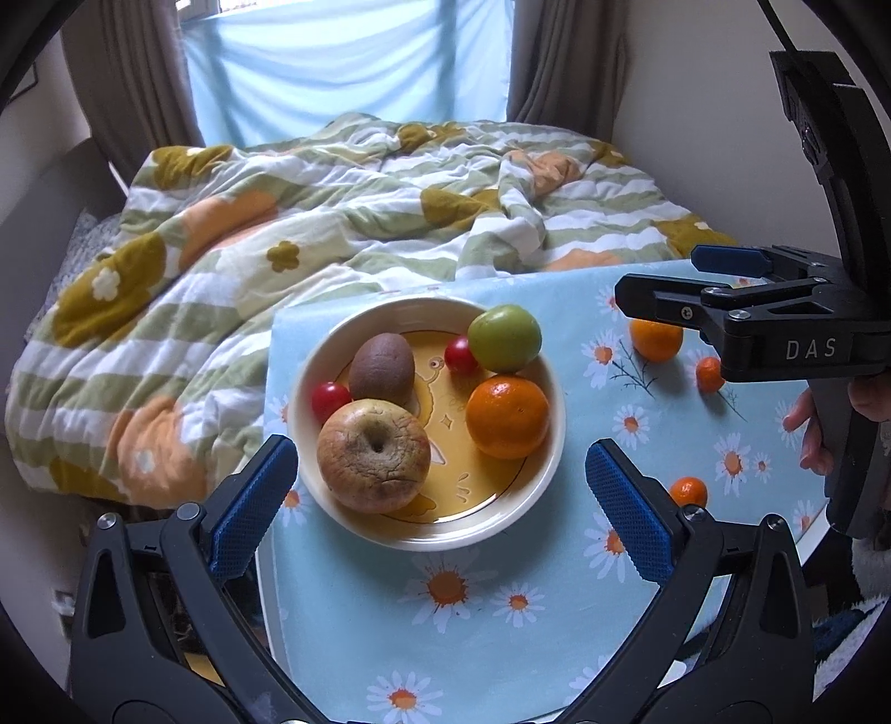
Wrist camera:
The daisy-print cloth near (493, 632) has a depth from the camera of 7 in.
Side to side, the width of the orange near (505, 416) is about 2 in.
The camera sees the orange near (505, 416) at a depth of 8 in.
